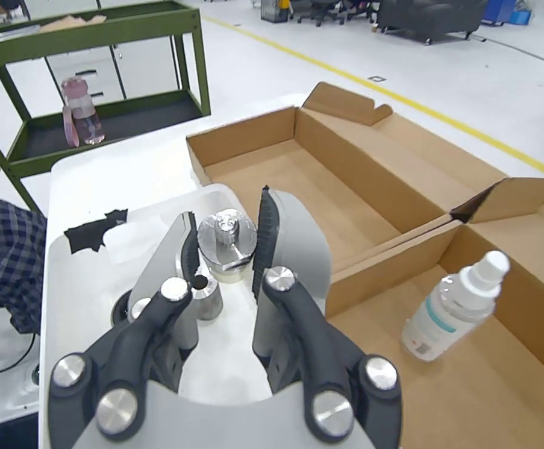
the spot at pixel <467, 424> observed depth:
0.255 m
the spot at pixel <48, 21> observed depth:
0.767 m
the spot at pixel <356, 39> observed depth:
3.251 m
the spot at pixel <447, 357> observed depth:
0.294 m
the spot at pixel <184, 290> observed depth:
0.084 m
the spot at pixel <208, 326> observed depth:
0.315 m
